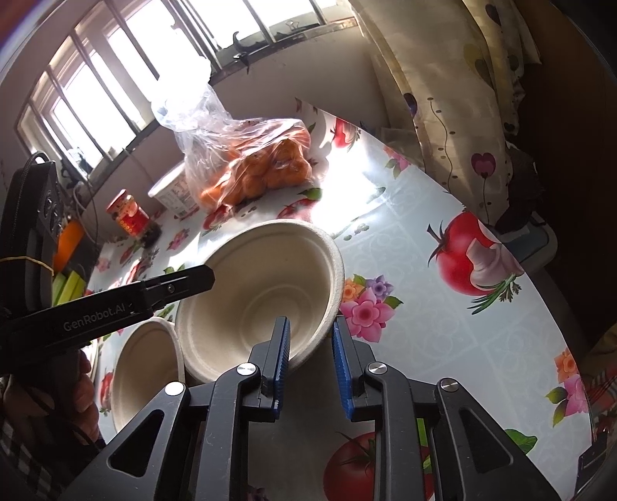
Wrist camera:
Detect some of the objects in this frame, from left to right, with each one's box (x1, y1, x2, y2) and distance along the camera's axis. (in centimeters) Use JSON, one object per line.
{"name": "red jar", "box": [106, 189, 160, 248], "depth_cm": 37.5}
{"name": "white paper cup", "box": [148, 162, 199, 220], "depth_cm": 38.2}
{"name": "plastic bag of oranges", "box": [152, 57, 312, 213], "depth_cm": 33.0}

